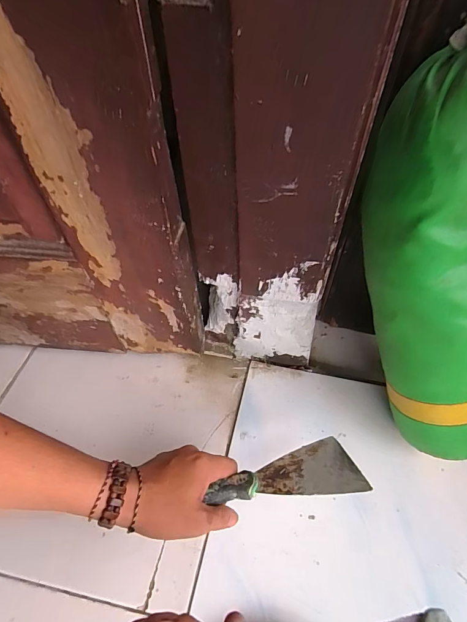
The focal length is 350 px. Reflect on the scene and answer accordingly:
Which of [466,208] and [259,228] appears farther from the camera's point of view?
[259,228]

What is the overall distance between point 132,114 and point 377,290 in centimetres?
22.2

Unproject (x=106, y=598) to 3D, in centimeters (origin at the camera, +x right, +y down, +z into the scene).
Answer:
(-12.3, 28.0, 30.4)

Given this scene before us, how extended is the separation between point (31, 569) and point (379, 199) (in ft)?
1.54

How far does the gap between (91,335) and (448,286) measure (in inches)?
15.43

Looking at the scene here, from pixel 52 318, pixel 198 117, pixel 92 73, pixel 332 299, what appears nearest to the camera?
pixel 92 73

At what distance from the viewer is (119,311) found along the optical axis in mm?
405

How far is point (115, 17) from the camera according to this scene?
0.21 meters

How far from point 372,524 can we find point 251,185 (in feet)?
1.19

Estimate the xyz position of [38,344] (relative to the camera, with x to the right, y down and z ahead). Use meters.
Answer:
(-0.259, 0.049, 0.477)

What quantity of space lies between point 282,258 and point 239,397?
0.639 feet

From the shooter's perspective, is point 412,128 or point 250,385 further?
point 250,385

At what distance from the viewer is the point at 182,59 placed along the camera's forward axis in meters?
0.25

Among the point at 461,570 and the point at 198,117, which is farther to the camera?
the point at 461,570

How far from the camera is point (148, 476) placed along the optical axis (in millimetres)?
279

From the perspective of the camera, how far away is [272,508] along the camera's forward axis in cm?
35.4

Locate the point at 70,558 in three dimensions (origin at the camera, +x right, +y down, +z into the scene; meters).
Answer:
(-0.168, 0.257, 0.332)

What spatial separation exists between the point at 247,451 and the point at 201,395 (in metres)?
0.10

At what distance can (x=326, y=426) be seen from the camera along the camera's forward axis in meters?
0.42

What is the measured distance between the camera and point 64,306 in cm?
40.8

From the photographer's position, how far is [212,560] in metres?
0.32

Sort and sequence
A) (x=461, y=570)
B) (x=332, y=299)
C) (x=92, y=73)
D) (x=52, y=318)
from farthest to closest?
(x=332, y=299), (x=52, y=318), (x=461, y=570), (x=92, y=73)

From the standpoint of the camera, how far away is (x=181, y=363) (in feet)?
1.58
